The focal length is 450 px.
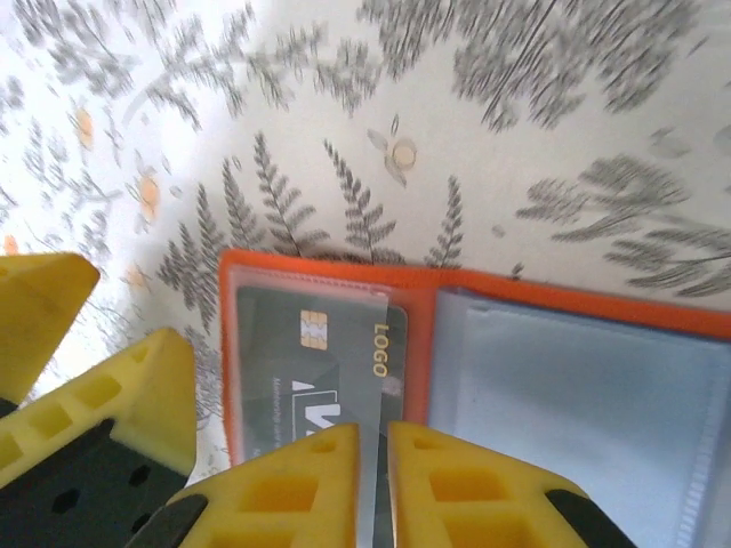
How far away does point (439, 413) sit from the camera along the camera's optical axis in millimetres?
116

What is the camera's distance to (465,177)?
4.55 inches

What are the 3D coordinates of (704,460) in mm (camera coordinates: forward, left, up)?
(91, -70, -39)

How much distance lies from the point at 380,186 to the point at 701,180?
7.6cm

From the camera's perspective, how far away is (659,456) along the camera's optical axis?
0.094 meters

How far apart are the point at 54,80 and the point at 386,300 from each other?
22.1 cm

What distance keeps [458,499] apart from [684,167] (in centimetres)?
7.9

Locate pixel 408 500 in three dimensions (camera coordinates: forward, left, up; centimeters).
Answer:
(6.2, -0.6, -3.2)

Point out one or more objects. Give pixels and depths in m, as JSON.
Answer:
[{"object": "black card", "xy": [314, 360], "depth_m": 0.122}]

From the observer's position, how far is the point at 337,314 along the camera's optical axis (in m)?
0.117

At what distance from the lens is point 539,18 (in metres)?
0.100

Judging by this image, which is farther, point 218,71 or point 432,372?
point 218,71

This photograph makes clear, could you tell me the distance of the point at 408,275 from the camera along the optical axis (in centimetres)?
12.0

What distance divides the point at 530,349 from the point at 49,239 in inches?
10.71

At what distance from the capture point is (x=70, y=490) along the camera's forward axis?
0.100 m

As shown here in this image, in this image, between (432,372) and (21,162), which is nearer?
(432,372)

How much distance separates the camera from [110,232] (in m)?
0.217

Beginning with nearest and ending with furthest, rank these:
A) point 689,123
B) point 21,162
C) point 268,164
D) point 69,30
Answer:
point 689,123, point 268,164, point 69,30, point 21,162
